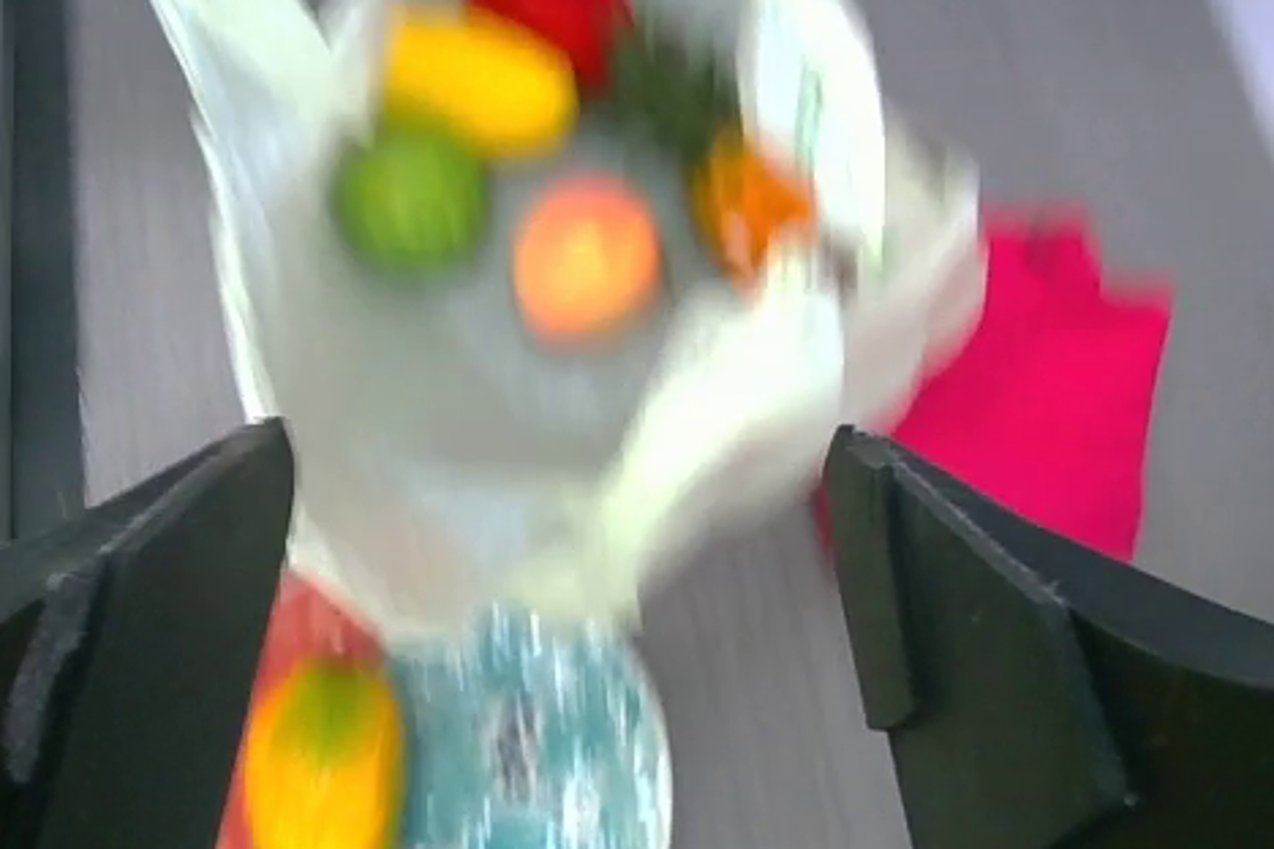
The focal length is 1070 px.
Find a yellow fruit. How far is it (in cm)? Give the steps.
Location: (483, 80)
Edge pixels: (455, 134), (501, 23)
Apparent size = √((501 - 455)² + (134 - 23)²) = 120 px
True size ≈ 6.3 cm
Distance = focal length · true size / apparent size = 1070 · 6.3 / 120 = 56.2 cm
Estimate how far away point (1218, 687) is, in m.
0.06
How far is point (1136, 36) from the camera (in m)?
0.67
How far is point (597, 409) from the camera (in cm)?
53.2
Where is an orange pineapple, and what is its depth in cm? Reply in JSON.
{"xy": [749, 194], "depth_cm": 49.4}
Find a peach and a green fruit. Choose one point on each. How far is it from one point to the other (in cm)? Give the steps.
Peach: at (586, 259), depth ≈ 49.3 cm
Green fruit: at (415, 194), depth ≈ 50.0 cm
Gap in the image plane ≈ 8.6 cm
Depth gap = 50.0 - 49.3 = 0.7 cm
Total distance = √(gap in the image plane² + depth gap²) = √(8.6² + 0.7²) = 8.6 cm
